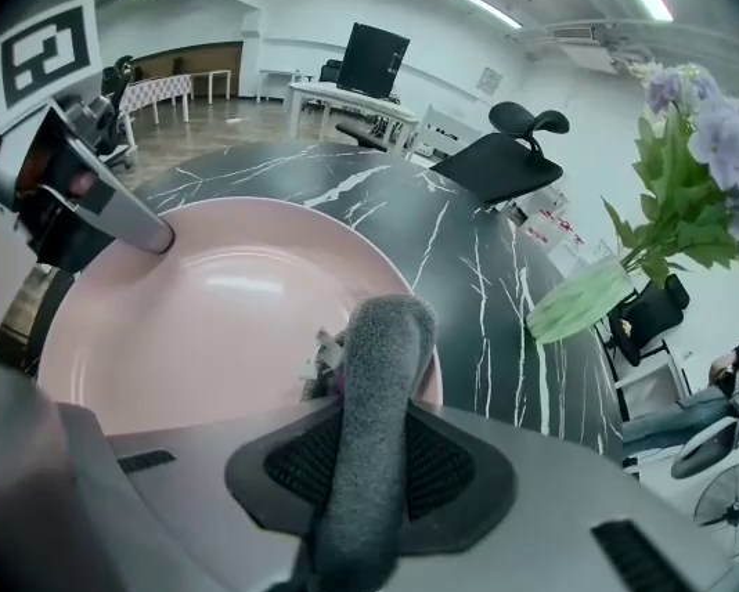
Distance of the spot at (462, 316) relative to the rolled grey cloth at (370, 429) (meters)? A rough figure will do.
They're about 0.16 m apart.

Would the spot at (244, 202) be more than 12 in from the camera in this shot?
No

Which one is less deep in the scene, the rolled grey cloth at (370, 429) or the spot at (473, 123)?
That would be the rolled grey cloth at (370, 429).

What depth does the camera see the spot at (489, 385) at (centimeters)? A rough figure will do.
It's 16 cm away.

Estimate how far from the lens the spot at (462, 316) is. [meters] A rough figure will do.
Depth: 0.20 m.

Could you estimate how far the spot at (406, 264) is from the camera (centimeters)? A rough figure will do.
Estimated at 21 cm.

